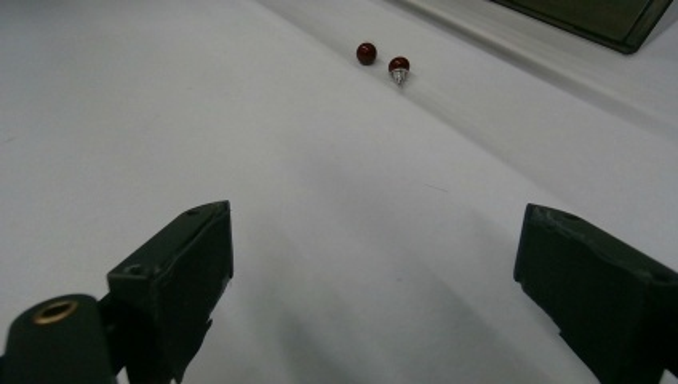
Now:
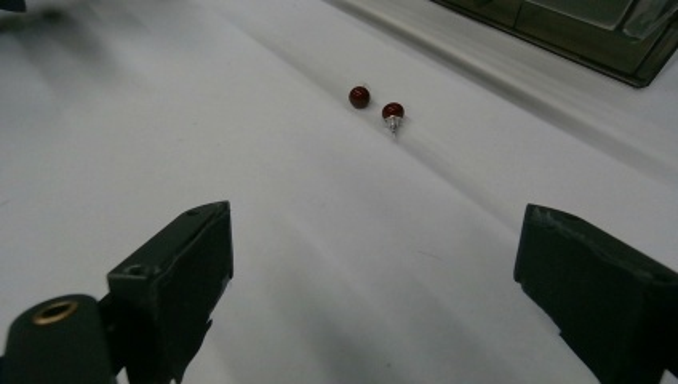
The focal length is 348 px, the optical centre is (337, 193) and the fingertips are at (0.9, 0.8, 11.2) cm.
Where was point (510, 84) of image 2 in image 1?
[509, 48]
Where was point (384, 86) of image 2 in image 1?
[389, 46]
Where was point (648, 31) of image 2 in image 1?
[634, 3]
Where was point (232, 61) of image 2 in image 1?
[239, 22]
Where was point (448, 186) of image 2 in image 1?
[453, 132]
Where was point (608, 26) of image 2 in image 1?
out of view
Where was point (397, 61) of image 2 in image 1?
[401, 25]
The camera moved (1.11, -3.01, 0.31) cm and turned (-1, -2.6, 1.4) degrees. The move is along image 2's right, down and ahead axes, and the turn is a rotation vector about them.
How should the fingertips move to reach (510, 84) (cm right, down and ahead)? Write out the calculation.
Match in image 1: (509, 48)
Lens distortion: small
Corrected for the turn = (509, 48) rotated by (1, 2.6, -1.4) degrees = (527, 33)
Disparity in y = 33 - 84 = -51 px
Pixels from centre = 33 - 193 = -160 px
Depth = (focal length * move down - pixels from centre * move ahead) / disparity = (348 * (-3.01) - (-160) * 0.31) / (-51) = (-1047.48 - (-49.6)) / (-51) = -997.88 / (-51) = 19.6 cm
Right of the camera = (x - centre x) * depth / focal length = (510 - 337) * 19.6 / 348 = 9.7 cm
Down from the camera = (y - centre y) * depth / focal length = (84 - 193) * 19.6 / 348 = -6.1 cm
From the fingertips = (right, down, depth) - fingertips = (9.7, -6.1, 19.6) - (0.9, 0.8, 11.2) = (8.8, -6.9, 8.4) cm
Between the fingers? no
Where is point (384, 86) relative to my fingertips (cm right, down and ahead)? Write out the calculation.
Match in image 1: (389, 46)
Lens distortion: small
Corrected for the turn = (389, 46) rotated by (1, 2.6, -1.4) degrees = (402, 36)
Disparity in y = 36 - 86 = -50 px
Pixels from centre = 36 - 193 = -157 px
Depth = (focal length * move down - pixels from centre * move ahead) / disparity = (348 * (-3.01) - (-157) * 0.31) / (-50) = (-1047.48 - (-48.67)) / (-50) = -998.81 / (-50) = 20.0 cm
Right of the camera = (x - centre x) * depth / focal length = (384 - 337) * 20.0 / 348 = 2.7 cm
Down from the camera = (y - centre y) * depth / focal length = (86 - 193) * 20.0 / 348 = -6.1 cm
From the fingertips = (right, down, depth) - fingertips = (2.7, -6.1, 20.0) - (0.9, 0.8, 11.2) = (1.8, -6.9, 8.8) cm
Between the fingers? no
